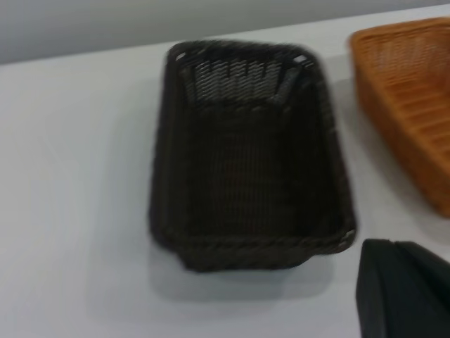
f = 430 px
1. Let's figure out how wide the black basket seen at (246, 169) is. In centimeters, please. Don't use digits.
twenty centimetres
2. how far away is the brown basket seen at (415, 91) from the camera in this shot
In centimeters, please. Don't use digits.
sixty-eight centimetres
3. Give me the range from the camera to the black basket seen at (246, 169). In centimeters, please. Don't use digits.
fifty-six centimetres
